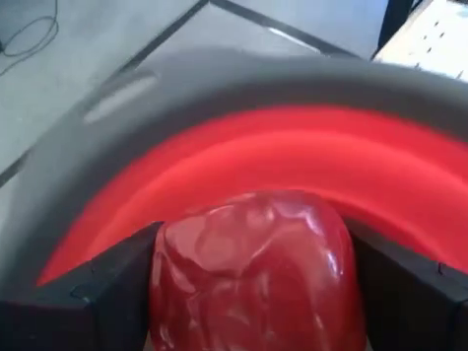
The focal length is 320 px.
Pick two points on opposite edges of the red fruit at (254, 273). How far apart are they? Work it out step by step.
Physical span ≈ 5.5 cm
Edge pixels: (151, 273), (356, 273)
Span in the image = 356 - 151 = 205 px
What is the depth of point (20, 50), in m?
2.064
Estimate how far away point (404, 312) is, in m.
0.072
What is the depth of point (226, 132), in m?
0.122
